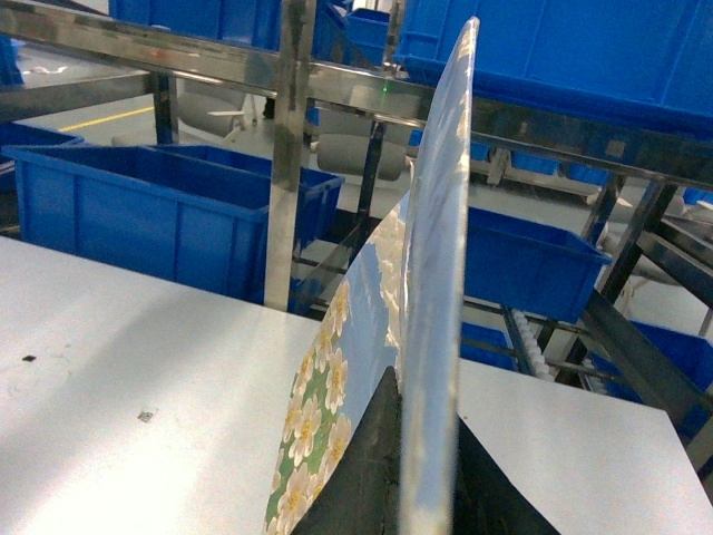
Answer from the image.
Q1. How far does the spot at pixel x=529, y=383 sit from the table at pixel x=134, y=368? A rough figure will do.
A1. approx. 0.52 m

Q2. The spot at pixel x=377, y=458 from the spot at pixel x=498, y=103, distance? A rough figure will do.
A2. approx. 0.48 m

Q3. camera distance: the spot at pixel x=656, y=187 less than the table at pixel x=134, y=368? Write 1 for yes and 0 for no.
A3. 0

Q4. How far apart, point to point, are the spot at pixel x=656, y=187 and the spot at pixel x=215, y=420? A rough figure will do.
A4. approx. 1.12 m

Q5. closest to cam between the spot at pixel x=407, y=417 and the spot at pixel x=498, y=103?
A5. the spot at pixel x=407, y=417

